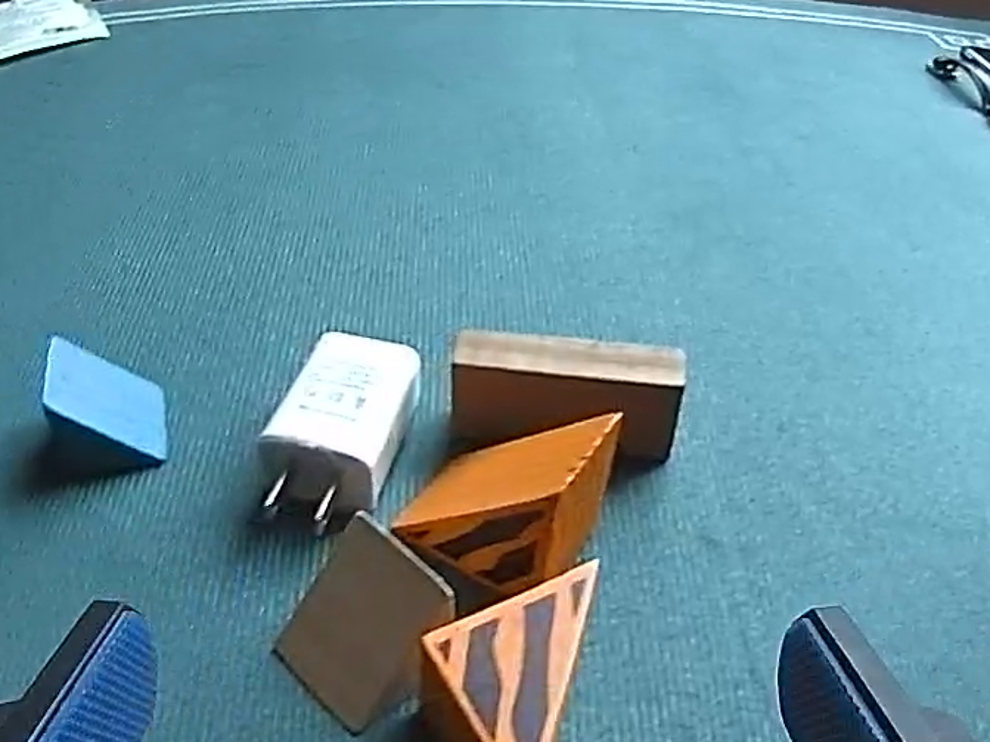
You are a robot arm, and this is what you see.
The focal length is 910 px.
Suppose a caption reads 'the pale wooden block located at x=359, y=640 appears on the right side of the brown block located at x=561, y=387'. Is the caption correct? no
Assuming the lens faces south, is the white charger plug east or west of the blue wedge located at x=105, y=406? west
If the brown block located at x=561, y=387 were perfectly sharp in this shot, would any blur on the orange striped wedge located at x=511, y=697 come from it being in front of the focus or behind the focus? in front of the focus
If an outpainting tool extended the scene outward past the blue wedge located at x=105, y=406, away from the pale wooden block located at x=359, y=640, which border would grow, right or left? left
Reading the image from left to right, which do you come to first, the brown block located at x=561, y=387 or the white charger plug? the white charger plug
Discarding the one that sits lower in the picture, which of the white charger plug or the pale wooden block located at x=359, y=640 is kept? the white charger plug
